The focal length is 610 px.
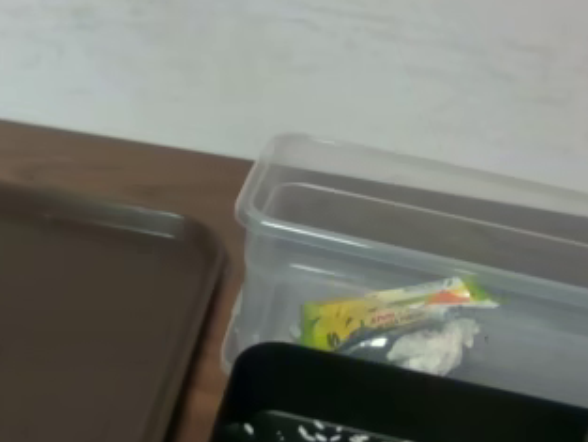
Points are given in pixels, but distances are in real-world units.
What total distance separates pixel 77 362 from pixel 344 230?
19.2 centimetres

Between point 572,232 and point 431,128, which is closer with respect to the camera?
point 572,232

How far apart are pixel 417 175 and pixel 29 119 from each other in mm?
415

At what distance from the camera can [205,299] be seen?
390mm

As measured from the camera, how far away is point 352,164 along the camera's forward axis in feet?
1.329

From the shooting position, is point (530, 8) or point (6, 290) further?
point (530, 8)

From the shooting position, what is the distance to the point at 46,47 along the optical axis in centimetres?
57.8

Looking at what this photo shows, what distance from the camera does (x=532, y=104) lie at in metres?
0.581

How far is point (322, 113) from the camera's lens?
1.954 feet

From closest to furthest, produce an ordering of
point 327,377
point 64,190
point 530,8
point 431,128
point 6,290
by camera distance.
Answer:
point 327,377 < point 6,290 < point 64,190 < point 530,8 < point 431,128

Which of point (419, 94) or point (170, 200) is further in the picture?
point (419, 94)

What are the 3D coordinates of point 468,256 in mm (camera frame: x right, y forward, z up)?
(116, 411, -24)

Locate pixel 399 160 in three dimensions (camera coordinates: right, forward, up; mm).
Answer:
(68, 402, 39)

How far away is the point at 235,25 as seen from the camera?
1.841 feet

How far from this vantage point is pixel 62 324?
0.357 m

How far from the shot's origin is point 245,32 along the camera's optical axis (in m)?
0.563

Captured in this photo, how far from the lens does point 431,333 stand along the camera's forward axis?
1.093 ft

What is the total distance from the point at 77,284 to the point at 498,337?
259mm

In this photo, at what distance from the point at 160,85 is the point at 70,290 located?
270 mm

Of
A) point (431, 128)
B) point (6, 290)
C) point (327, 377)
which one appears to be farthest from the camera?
point (431, 128)

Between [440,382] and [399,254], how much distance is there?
0.073 m

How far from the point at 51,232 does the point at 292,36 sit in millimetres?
277

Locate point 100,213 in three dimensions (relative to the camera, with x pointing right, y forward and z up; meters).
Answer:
(-0.149, 0.464, 0.006)
